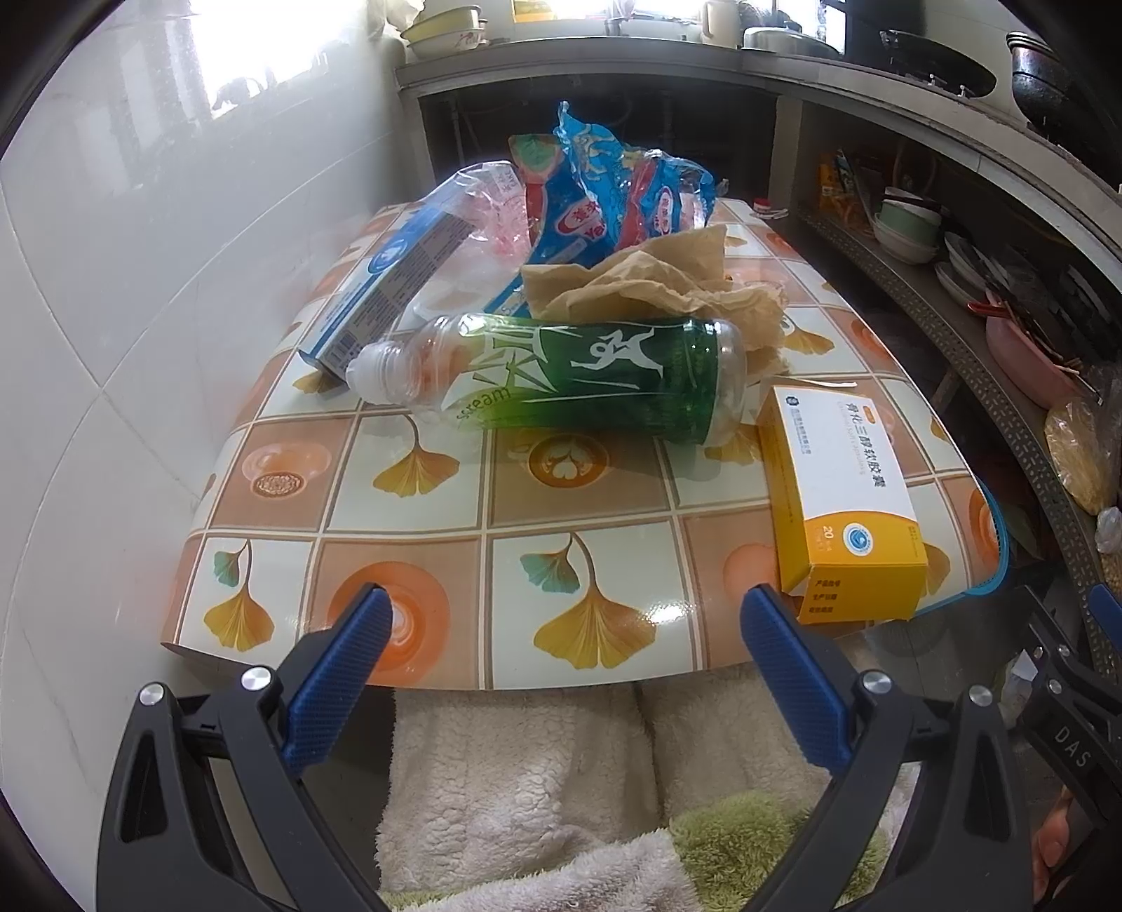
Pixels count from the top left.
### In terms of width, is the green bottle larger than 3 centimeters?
Yes

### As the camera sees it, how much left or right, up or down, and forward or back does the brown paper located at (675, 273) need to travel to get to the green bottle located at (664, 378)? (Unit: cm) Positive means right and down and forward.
(-1.5, 6.7, -1.8)

